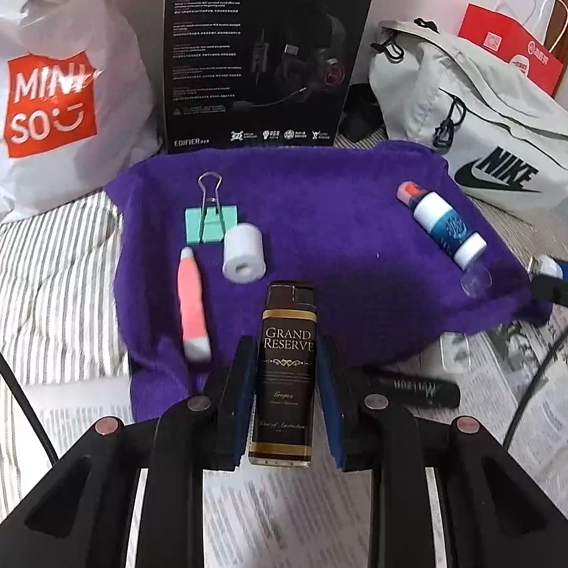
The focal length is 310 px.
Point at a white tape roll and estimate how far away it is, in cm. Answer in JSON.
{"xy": [244, 251], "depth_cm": 20.4}
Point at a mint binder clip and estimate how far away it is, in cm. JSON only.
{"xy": [209, 217], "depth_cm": 23.3}
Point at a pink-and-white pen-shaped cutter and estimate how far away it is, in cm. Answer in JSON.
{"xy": [192, 304], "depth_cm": 19.1}
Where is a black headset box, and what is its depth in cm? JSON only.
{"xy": [263, 55], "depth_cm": 25.4}
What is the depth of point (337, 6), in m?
0.22
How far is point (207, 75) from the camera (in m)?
0.26
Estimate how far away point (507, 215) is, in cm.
35.9
